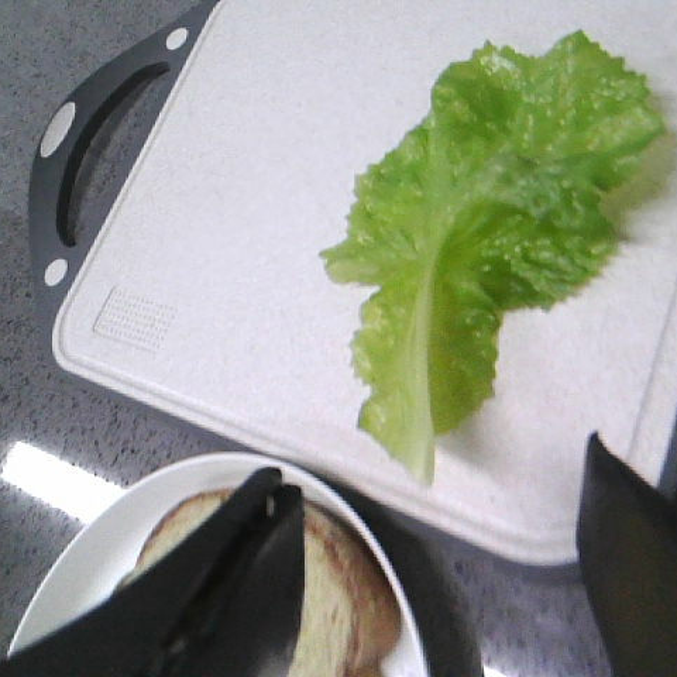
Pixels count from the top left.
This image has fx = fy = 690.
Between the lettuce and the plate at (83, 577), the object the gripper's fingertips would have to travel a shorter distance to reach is the lettuce.
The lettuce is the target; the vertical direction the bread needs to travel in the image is up.
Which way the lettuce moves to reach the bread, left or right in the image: left.
